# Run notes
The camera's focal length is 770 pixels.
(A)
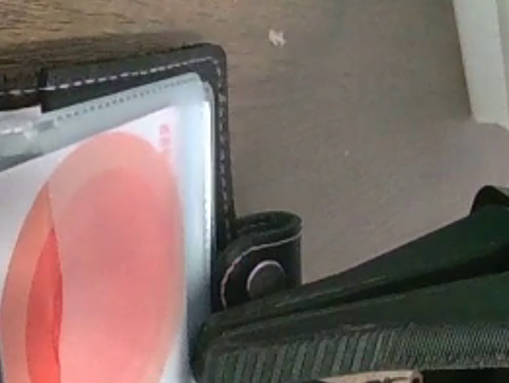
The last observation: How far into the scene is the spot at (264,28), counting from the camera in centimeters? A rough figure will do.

~19 cm

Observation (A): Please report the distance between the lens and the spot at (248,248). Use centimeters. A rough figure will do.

~16 cm

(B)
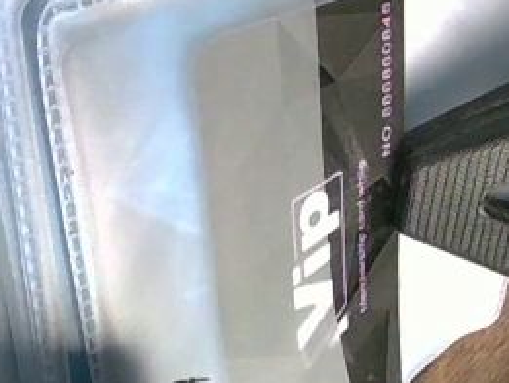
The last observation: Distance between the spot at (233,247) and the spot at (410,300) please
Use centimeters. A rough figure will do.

~6 cm

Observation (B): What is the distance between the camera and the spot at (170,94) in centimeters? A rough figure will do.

~9 cm

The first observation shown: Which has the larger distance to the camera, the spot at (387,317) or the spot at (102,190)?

the spot at (387,317)

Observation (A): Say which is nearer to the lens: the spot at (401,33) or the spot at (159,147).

the spot at (159,147)

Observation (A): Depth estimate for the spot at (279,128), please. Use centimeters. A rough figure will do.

~20 cm

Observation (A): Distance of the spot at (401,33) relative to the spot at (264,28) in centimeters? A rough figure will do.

~11 cm

